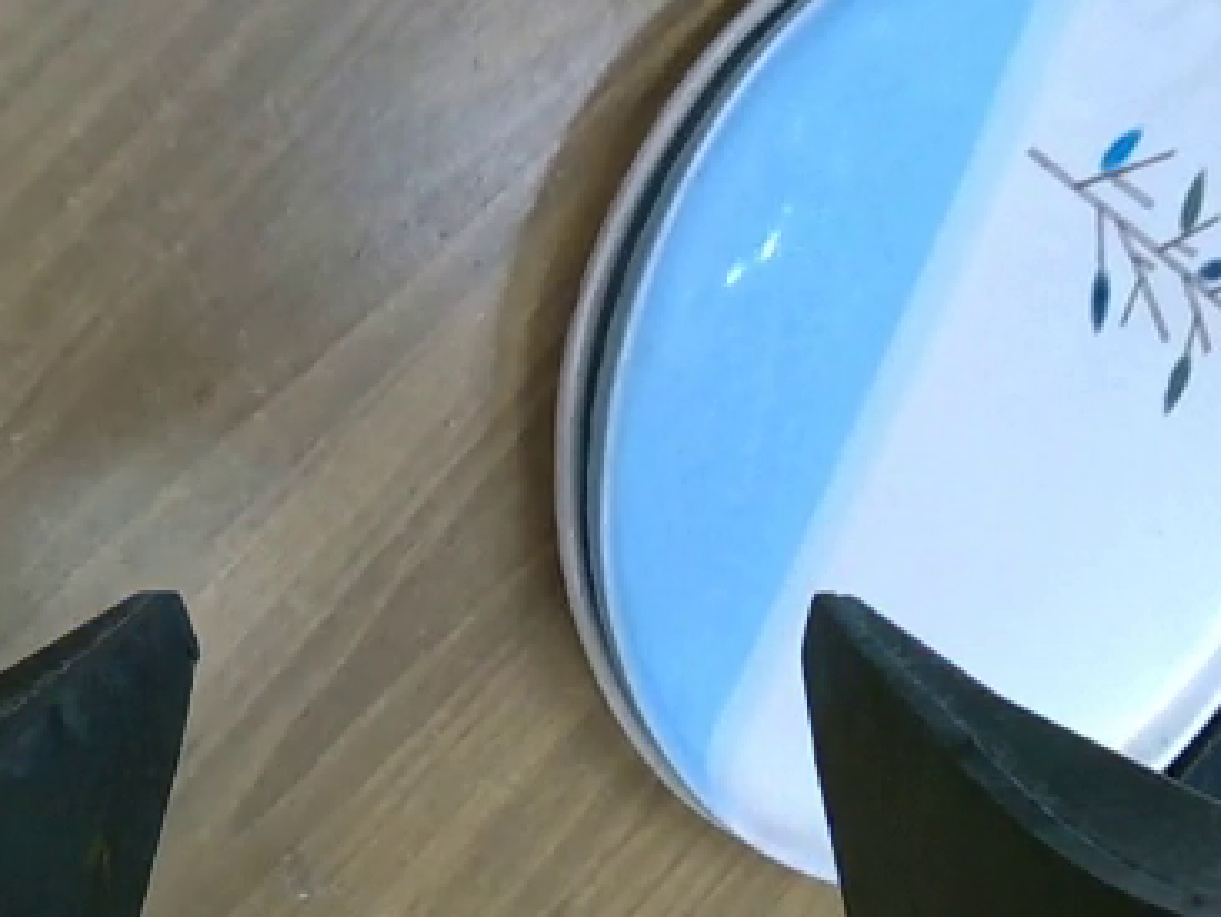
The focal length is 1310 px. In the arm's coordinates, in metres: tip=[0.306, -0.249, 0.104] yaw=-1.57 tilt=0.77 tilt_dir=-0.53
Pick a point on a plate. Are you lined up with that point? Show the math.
Plate: at (989, 341)
Going straight down, the gripper lands at: (292, 468)
Error right in the image ≈ 0.143 m
Error up in the image ≈ 0.015 m
Image right, in the arm's axes = (cos(yaw), sin(yaw)) = (cos(-1.57), sin(-1.57)) = (0.001, -1.000)
Image up, in the arm's axes = (-sin(yaw), cos(yaw)) = (1.000, 0.001)
Move = error right × image right + error up × image up = 0.143 × (0.001, -1.000) + 0.015 × (1.000, 0.001) = (0.015, -0.143) m
Goal = tip + move = (0.306, -0.249) + (0.015, -0.143) = (0.321, -0.392) m
Distance to move = √(0.015² + (-0.143)²) = 0.144 m
Lined up (within 0.02 m)? 0.144 ≥ 0.02, so no
